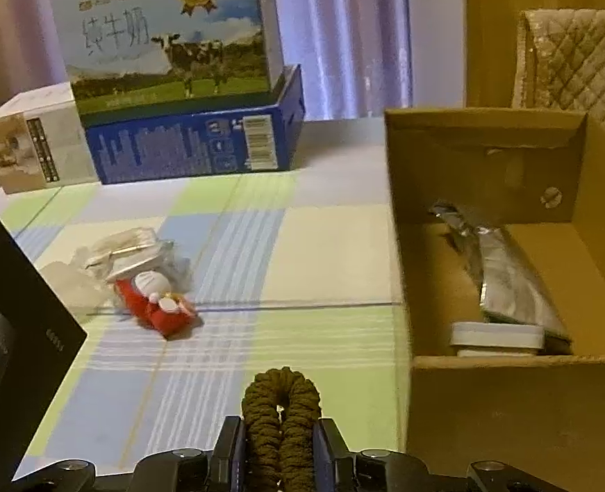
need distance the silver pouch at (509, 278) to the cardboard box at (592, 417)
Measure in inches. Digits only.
6.9
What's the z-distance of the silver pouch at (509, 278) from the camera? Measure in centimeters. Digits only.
37.8
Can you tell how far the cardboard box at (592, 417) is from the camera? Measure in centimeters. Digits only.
21.3
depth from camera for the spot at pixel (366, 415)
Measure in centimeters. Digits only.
34.9
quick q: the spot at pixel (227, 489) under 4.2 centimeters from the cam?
no
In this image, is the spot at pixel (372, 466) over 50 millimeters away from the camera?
yes
